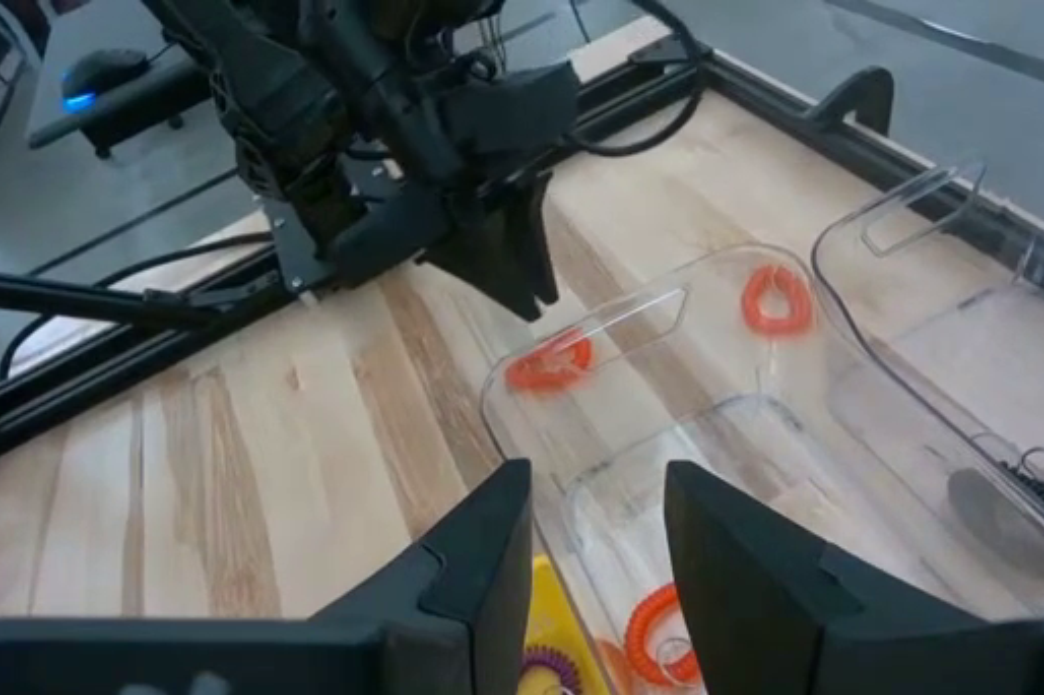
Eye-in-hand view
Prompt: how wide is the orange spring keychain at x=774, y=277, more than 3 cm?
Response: yes

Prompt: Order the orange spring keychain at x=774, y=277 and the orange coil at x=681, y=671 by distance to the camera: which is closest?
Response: the orange coil

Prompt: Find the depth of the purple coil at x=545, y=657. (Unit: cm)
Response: 32.5 cm

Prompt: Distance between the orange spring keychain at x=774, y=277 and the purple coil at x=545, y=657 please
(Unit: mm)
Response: 286 mm

